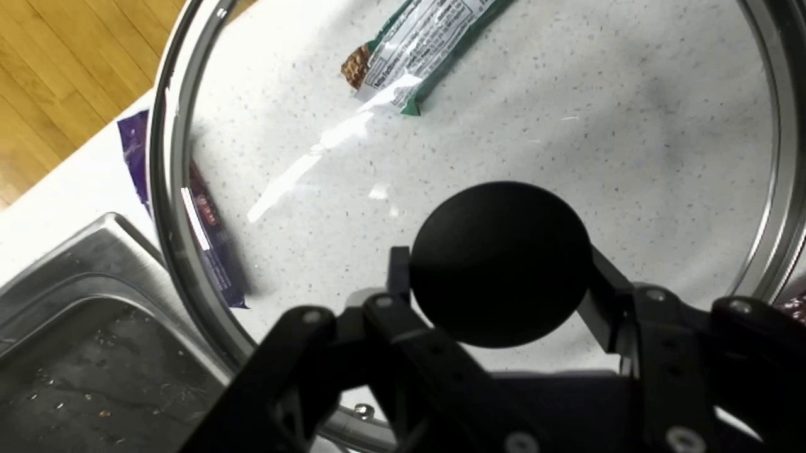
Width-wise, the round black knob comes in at 57 mm.
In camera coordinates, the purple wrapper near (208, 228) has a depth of 308 mm.
